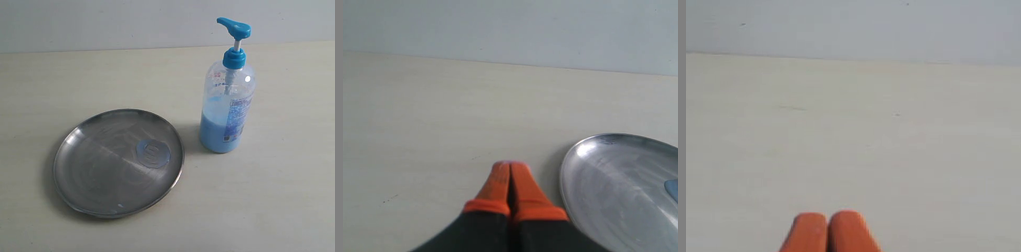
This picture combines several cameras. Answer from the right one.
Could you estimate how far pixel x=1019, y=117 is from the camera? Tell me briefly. Roughly 600 millimetres.
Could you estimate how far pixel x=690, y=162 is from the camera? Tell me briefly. Roughly 485 millimetres.
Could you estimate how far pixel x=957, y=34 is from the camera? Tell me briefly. Roughly 688 millimetres.
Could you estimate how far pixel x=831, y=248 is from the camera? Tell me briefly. Roughly 100 millimetres.
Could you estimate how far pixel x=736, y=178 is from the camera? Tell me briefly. Roughly 470 millimetres.
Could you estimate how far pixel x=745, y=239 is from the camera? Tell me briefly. Roughly 406 millimetres.
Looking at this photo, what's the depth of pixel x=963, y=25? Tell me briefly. Pixel x=963, y=25 sits about 681 millimetres away.
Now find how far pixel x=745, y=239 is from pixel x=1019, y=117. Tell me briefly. Around 344 millimetres, point to point.
